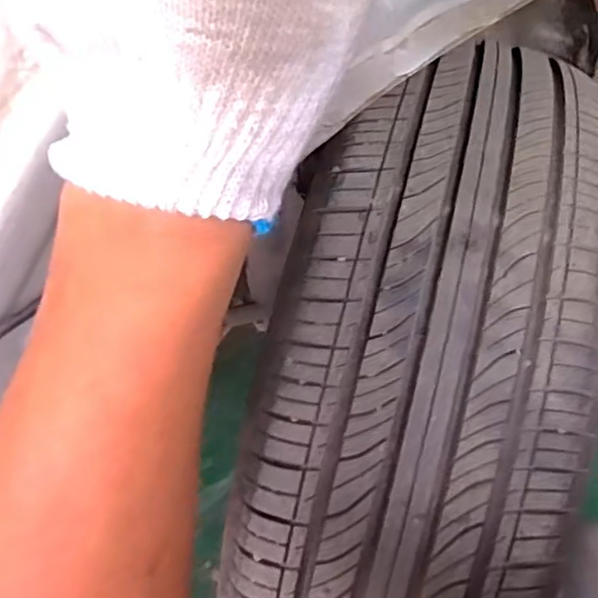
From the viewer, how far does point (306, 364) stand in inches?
14.83

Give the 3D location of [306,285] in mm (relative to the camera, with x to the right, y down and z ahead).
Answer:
(7, -9, 388)

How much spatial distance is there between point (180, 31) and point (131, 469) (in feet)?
0.39

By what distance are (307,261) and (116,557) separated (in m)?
0.23

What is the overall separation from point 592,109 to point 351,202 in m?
0.20

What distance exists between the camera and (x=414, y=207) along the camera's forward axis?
0.38 m

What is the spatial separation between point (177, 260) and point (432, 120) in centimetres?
28.6

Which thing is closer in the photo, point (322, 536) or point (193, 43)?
point (193, 43)

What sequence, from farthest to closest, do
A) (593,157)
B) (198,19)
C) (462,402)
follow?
(593,157) → (462,402) → (198,19)

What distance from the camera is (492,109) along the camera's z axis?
0.42 m

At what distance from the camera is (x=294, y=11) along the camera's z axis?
5.58 inches

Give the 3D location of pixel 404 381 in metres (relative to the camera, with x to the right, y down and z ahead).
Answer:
(0.061, 0.046, 0.357)

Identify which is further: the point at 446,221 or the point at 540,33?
the point at 540,33

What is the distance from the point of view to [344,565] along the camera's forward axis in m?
0.38

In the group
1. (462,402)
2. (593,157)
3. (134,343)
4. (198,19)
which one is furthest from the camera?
(593,157)

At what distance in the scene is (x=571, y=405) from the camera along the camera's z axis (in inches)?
13.87

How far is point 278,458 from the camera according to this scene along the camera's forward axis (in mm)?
382

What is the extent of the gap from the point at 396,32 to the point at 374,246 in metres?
0.14

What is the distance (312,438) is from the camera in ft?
1.22

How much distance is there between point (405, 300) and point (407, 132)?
119 mm

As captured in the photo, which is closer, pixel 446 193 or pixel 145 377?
pixel 145 377

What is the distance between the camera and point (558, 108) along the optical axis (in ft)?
1.40

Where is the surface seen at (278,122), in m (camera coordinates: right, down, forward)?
(-0.004, -0.046, 0.163)
